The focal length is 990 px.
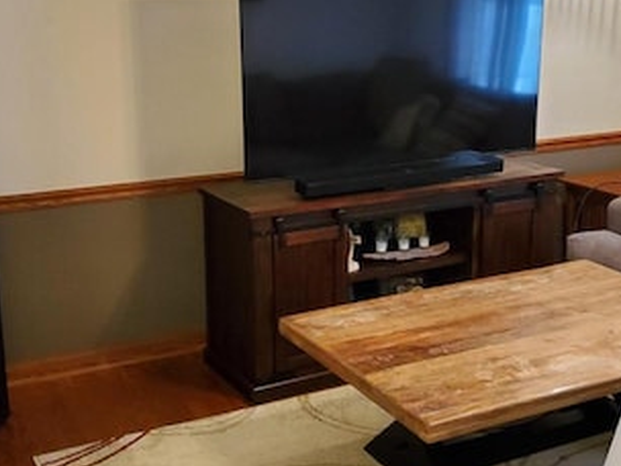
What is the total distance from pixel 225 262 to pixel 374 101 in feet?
2.83

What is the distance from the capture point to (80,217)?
3.88 meters

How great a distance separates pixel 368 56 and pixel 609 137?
1.77 meters

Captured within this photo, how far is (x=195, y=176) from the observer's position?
4.05 metres

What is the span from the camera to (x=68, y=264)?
3.89 metres

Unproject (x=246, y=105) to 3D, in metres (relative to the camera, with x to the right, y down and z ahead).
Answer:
(-0.23, -0.47, 3.67)

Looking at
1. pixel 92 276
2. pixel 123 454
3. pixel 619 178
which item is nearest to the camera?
pixel 123 454

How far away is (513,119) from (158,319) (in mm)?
1734

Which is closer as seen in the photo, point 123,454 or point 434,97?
point 123,454

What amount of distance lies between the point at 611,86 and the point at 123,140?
99.7 inches

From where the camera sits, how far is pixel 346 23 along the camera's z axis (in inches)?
148

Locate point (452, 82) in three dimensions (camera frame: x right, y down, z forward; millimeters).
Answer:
(587, -621, 4058)

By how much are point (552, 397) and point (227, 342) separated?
1.65 metres

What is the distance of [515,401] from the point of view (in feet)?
8.19

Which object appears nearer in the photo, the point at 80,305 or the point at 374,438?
the point at 374,438

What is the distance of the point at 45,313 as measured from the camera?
12.8ft

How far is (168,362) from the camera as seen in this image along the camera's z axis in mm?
4095

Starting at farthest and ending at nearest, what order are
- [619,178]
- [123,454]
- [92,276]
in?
[619,178] > [92,276] > [123,454]

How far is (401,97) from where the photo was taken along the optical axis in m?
3.96

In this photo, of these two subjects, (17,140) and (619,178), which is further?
(619,178)

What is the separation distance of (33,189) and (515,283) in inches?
71.3

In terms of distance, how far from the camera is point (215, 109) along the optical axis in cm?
401

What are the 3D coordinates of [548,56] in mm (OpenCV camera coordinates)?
(1154, -857, 4732)
